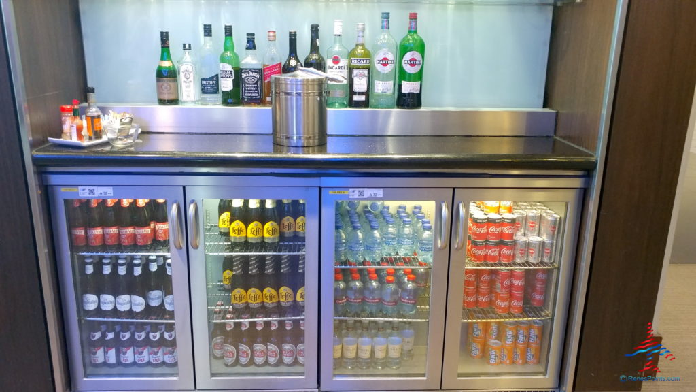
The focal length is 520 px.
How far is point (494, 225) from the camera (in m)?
1.874
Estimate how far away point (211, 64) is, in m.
2.158
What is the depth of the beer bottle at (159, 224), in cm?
182.3
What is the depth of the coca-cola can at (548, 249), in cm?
190.5
